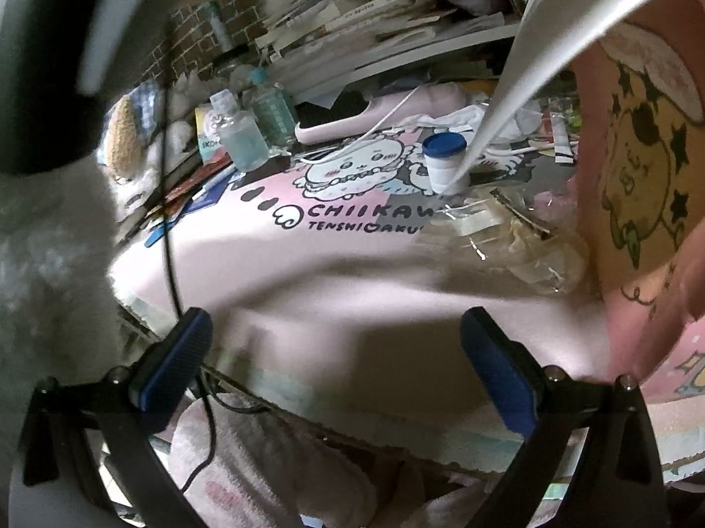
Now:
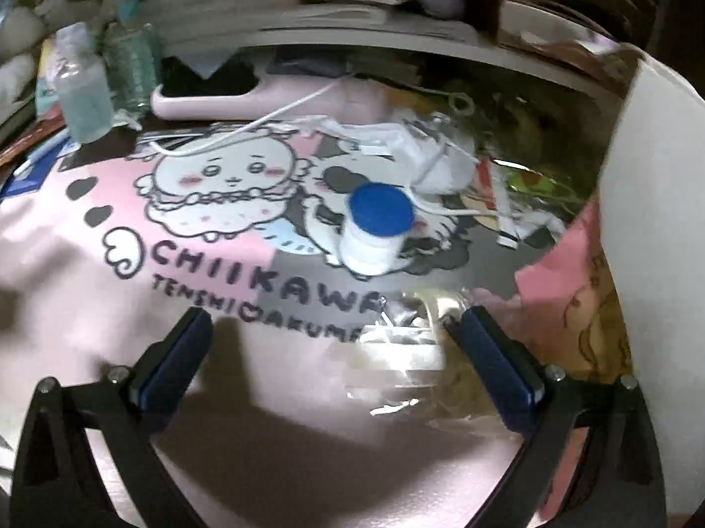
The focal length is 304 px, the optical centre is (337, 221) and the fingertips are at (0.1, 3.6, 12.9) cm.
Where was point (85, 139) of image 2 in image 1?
[249, 168]
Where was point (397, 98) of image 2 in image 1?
[471, 88]
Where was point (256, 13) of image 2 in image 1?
[350, 57]
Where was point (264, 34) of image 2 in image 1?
[361, 70]
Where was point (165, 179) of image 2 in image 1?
[314, 176]
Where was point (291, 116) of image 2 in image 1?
[396, 121]
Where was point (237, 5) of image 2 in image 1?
[335, 55]
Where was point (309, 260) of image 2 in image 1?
[412, 195]
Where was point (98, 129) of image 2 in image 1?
[259, 159]
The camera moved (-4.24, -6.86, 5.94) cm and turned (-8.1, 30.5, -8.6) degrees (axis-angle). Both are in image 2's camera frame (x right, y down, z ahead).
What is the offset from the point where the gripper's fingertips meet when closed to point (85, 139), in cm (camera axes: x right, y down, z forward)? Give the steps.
Match in image 1: (249, 168)
Lens distortion: too large to triangulate
Estimated depth ≈ 18.8 cm
Right of the camera ≈ -21.8 cm
Down from the camera ≈ -7.1 cm
Offset = (right, down, depth) - fingertips = (-21.8, -7.1, 18.8) - (0.1, 3.6, 12.9) = (-21.9, -10.7, 5.9) cm
Is that point where the fingertips would close? no
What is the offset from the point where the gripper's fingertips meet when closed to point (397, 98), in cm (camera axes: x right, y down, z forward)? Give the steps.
Match in image 1: (471, 88)
Lens distortion: too large to triangulate
Estimated depth ≈ 24.3 cm
Right of the camera ≈ 5.1 cm
Down from the camera ≈ -10.6 cm
Offset = (right, down, depth) - fingertips = (5.1, -10.6, 24.3) - (0.1, 3.6, 12.9) = (5.0, -14.2, 11.4) cm
Is that point where the fingertips would close? no
